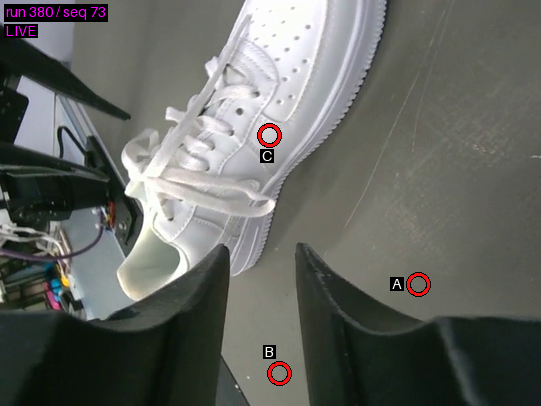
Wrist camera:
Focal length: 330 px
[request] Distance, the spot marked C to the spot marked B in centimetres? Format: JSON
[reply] {"estimate_cm": 24.9}
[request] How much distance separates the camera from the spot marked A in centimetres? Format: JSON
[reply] {"estimate_cm": 21.0}
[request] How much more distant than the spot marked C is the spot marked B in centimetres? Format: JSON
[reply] {"estimate_cm": 13.3}
